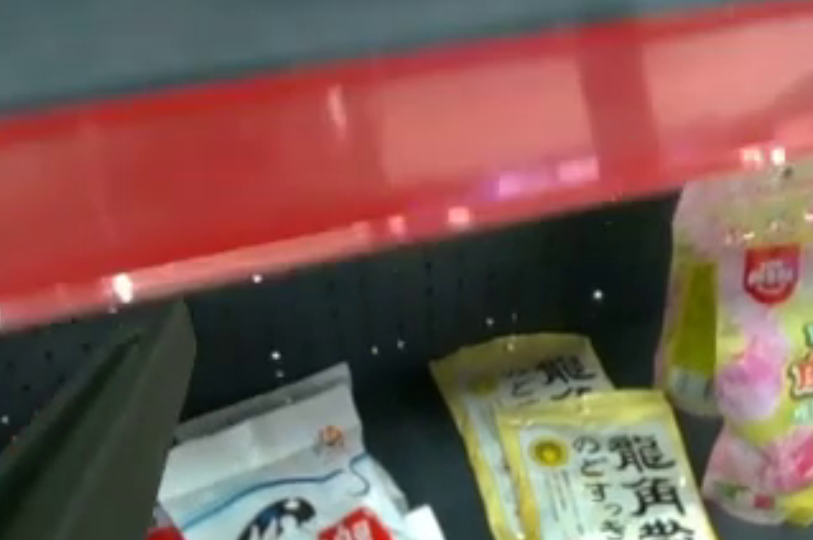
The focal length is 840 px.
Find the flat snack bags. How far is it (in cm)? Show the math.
Position in the image: (625, 520)
Edges: (528, 536), (701, 502)
Size in the image = √((701 − 528)² + (536 − 502)²) = 176 px
Actual size ≈ 12.4 cm
Distance from the camera = focal length × actual size ÷ size in the image = 840 × 12.4 ÷ 176 = 59.2 cm
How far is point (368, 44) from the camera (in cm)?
18.5
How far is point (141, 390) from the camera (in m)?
0.107
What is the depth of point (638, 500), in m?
0.574
